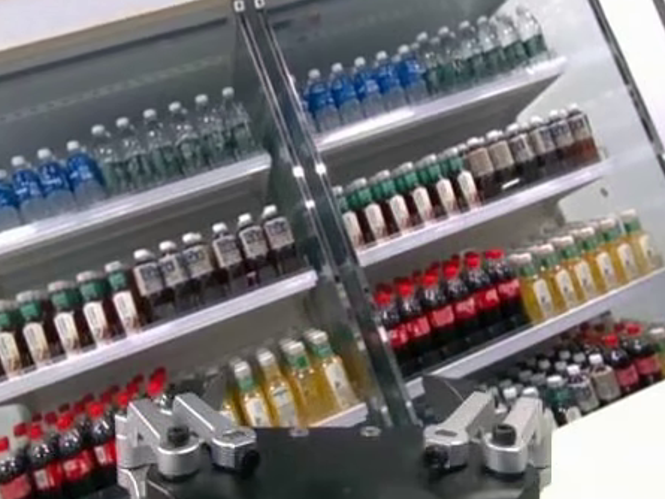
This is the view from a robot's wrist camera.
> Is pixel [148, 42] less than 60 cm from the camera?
No.
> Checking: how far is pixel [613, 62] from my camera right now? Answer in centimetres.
145.7
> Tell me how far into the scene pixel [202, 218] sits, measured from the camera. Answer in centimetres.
145.9
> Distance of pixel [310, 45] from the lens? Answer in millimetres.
1445
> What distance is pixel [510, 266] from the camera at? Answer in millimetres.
1447
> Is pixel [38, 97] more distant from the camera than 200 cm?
No.
